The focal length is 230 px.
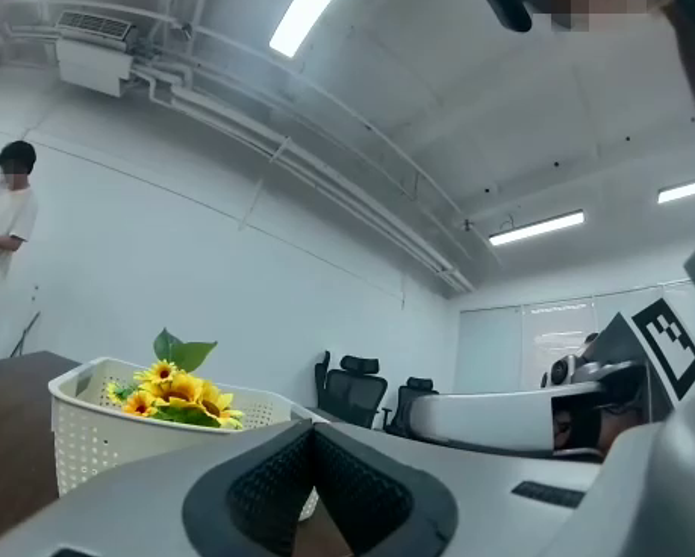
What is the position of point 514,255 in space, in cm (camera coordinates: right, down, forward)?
(278.1, -43.9, 350.6)

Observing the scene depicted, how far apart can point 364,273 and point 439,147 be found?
1877 mm

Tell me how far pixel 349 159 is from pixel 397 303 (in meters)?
2.069

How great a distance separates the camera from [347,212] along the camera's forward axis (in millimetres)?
2971

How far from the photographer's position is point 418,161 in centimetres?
293.5

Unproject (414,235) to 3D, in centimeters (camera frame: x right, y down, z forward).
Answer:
(81.5, -53.1, 279.6)

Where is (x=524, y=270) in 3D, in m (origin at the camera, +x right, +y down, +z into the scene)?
(2.836, -0.190, 3.301)

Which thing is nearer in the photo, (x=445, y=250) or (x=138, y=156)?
(x=138, y=156)

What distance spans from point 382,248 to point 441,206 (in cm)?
127.4

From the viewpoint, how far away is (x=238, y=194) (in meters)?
2.046

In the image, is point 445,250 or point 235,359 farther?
point 445,250

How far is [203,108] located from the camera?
59.73 inches

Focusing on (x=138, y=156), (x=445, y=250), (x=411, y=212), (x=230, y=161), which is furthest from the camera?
(x=445, y=250)

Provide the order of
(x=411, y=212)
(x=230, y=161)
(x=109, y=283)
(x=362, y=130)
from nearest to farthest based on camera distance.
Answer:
(x=109, y=283), (x=230, y=161), (x=362, y=130), (x=411, y=212)

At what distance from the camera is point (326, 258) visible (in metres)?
2.575

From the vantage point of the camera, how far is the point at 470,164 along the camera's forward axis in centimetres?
279.7

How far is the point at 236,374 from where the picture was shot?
5.540 ft

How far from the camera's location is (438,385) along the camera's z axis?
348.9cm

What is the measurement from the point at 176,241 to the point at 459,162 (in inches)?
132.79

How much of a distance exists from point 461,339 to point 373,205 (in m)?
2.724

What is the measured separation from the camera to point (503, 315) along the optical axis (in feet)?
10.854

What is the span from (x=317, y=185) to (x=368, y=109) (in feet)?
3.833

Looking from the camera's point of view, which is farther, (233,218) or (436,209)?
(436,209)
